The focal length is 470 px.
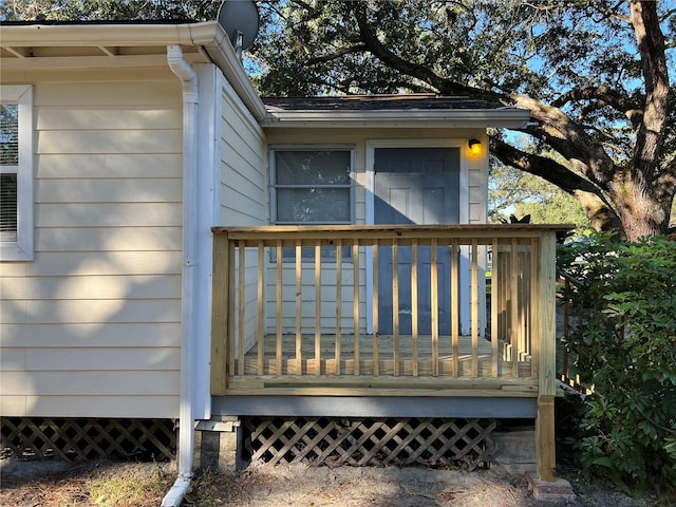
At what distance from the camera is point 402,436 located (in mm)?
3496

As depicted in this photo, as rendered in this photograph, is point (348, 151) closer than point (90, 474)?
No

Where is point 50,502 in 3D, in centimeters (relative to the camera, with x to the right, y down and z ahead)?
(-165, 143, 268)

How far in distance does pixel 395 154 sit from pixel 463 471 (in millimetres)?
2862

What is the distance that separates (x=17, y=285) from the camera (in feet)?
9.80

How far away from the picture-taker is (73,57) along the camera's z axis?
2.91m

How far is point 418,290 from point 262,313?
2134mm

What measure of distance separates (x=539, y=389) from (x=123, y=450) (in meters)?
2.75

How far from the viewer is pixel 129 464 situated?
3.10 metres

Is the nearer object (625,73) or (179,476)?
(179,476)

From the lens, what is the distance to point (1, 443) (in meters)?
3.18

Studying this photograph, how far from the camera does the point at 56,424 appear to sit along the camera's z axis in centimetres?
313

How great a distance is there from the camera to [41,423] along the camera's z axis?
10.4 feet

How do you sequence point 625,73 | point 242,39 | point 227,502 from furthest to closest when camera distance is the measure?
point 625,73, point 242,39, point 227,502

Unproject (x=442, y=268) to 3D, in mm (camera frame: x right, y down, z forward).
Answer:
(1018, 150, 4566)

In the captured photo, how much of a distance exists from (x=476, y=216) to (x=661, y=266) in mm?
1925

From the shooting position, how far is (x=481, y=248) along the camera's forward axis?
4691 millimetres

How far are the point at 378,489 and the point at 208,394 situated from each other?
1.20 metres

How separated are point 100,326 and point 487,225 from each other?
2.50 m

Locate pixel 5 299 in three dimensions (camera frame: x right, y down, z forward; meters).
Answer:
(-2.13, 0.29, 2.99)

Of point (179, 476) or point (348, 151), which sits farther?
point (348, 151)

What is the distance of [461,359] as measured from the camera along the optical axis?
322 cm

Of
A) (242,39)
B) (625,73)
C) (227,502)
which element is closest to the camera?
(227,502)
